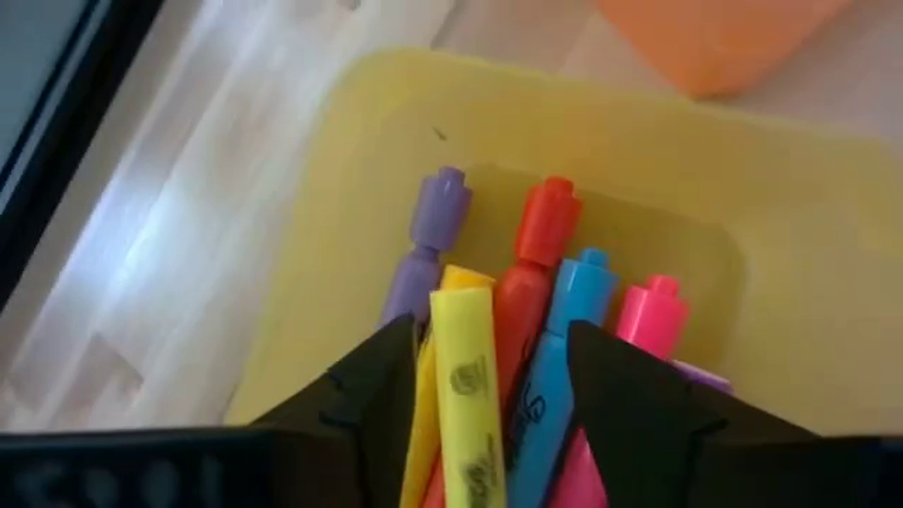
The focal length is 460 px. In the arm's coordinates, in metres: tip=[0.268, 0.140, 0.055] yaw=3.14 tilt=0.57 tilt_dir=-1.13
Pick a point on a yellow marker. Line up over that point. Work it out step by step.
Yellow marker: at (463, 381)
Going straight down, the gripper lands at: (509, 337)
Gap right in the picture ≈ -0.010 m
Gap up in the picture ≈ -0.011 m
Picture right, in the arm's axes = (cos(yaw), sin(yaw)) = (cos(3.14), sin(3.14)) = (-1.000, 0.002)
Picture up, in the arm's axes = (-sin(yaw), cos(yaw)) = (-0.002, -1.000)
Move = gap right * picture right + gap up * picture up = -0.010 * (-1.000, 0.002) + (-0.011) * (-0.002, -1.000) = (0.010, 0.011) m
Goal = tip + move = (0.268, 0.140) + (0.010, 0.011) = (0.278, 0.151) m
Length of the move = sqrt(0.010^2 + 0.011^2) = 0.015 m
Lined up before the move (within 0.02 m)? 0.015 < 0.02, so yes
